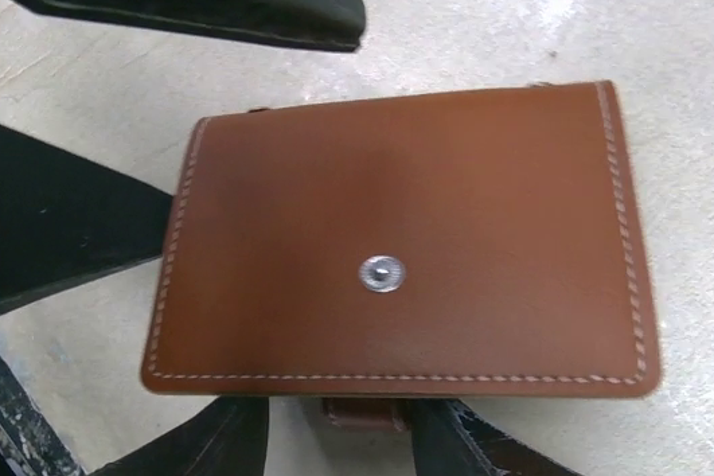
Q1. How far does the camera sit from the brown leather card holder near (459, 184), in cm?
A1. about 12.2 cm

